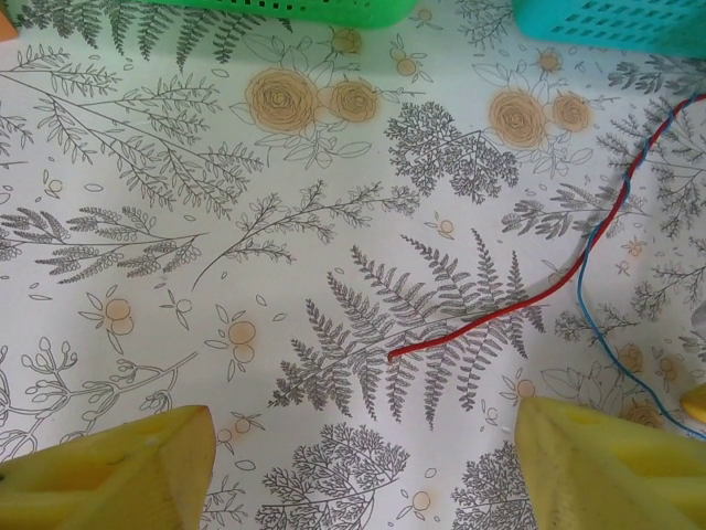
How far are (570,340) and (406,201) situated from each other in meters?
0.125

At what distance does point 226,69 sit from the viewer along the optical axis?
0.236m

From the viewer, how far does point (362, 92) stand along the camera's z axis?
0.251 meters

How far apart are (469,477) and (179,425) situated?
7.23 inches

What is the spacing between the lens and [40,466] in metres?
0.068

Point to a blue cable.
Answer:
[583,260]

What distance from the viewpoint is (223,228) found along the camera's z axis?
0.218m

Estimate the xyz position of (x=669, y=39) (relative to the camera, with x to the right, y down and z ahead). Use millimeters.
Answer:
(205, -148, 279)

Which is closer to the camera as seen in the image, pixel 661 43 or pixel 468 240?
pixel 468 240

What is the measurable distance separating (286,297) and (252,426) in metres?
0.063

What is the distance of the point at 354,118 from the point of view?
0.247m

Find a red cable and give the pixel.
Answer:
(521,305)

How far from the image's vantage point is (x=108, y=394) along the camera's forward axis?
0.630 ft

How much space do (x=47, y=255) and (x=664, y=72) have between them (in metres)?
0.406

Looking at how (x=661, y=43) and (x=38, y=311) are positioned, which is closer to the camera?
(x=38, y=311)

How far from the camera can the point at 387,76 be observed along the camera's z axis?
0.257 meters

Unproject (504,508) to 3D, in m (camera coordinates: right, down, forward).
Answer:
(0.076, 0.125, 0.220)

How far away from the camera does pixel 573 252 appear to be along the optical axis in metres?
0.260

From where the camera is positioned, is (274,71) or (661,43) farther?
(661,43)
